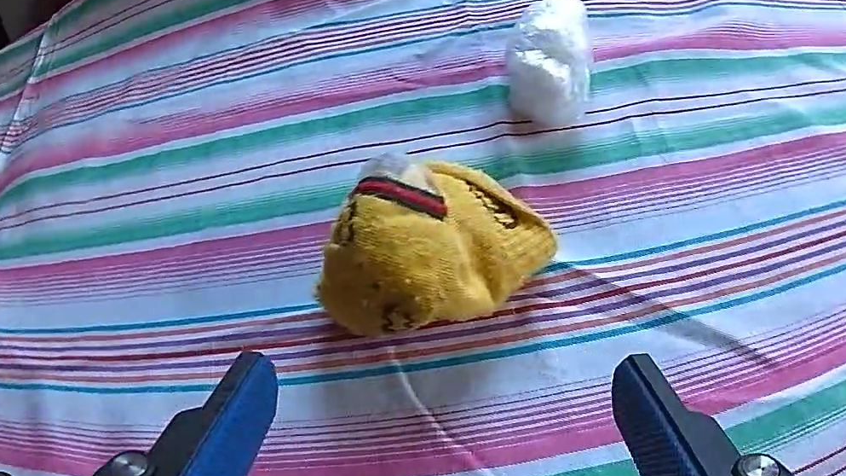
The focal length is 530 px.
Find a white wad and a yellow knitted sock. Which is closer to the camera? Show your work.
White wad: pixel (550, 59), depth ~ 22.1 cm
Yellow knitted sock: pixel (431, 255), depth ~ 15.7 cm
Comparison: 15.7 < 22.1
Closer to the camera: yellow knitted sock
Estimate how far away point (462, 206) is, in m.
0.17
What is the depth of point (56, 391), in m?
0.18
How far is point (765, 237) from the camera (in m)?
0.20
